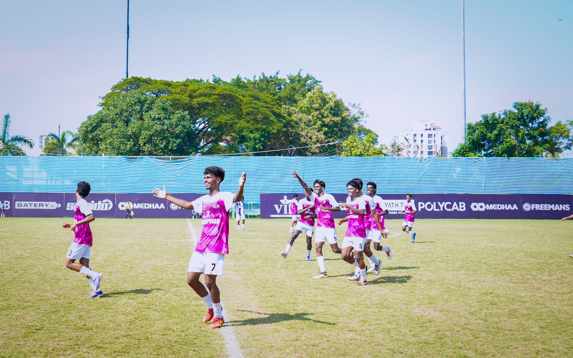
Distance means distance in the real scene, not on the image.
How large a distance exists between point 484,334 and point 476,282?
362 cm

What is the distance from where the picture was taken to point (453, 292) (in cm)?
832

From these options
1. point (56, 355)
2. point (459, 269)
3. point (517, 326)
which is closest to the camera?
point (56, 355)

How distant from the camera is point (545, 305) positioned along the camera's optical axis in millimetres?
7422

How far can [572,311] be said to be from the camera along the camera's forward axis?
7.07 meters

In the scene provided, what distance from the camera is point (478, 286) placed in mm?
8930

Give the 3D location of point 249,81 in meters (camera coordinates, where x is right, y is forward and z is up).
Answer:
(-5.14, 60.59, 13.73)

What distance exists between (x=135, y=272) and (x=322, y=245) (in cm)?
442

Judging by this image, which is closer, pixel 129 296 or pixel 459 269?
pixel 129 296

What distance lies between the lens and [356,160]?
98.8 ft

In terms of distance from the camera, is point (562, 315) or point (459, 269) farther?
point (459, 269)

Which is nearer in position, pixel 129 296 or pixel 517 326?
pixel 517 326

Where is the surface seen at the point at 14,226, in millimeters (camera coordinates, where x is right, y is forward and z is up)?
(-12952, 20531, -2289)

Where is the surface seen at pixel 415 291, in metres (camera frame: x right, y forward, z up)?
(2.52, 8.42, -2.20)

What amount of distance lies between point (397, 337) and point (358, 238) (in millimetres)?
3169

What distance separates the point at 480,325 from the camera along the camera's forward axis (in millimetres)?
6320

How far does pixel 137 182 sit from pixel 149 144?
7219mm

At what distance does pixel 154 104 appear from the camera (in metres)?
37.1

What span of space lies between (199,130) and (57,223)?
78.8ft

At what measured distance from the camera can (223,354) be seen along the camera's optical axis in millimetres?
5051

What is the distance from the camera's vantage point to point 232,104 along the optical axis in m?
45.3

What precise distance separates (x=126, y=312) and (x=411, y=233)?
12017 millimetres

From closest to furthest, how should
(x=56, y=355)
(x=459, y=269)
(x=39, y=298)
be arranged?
(x=56, y=355)
(x=39, y=298)
(x=459, y=269)
